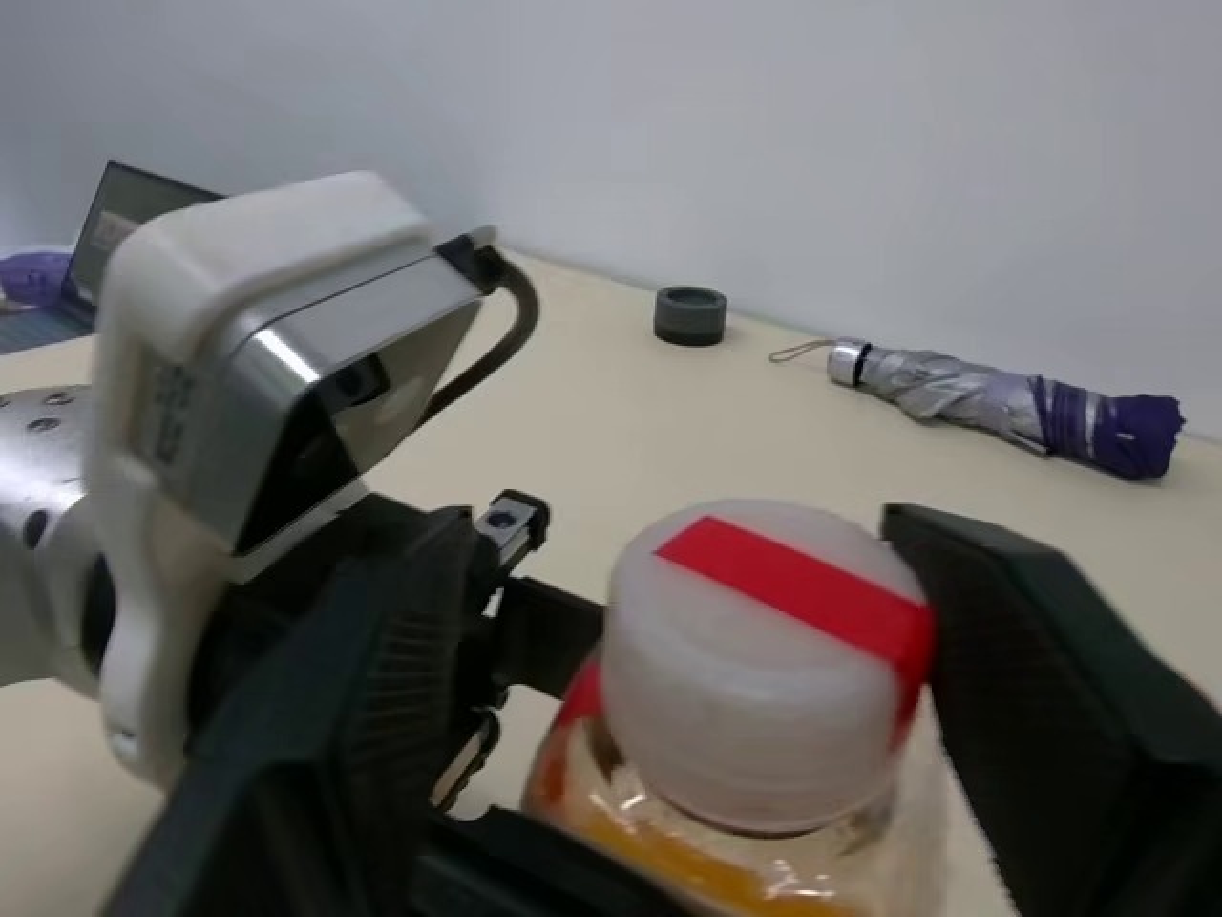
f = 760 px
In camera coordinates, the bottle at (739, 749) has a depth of 0.08 m.
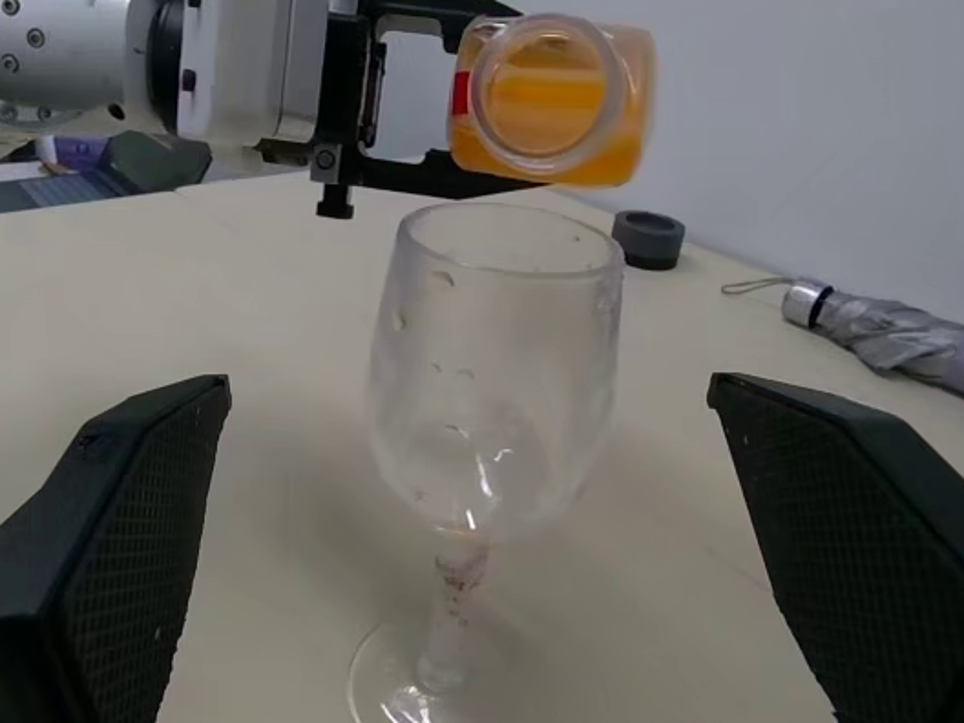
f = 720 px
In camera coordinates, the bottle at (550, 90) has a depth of 0.19 m.
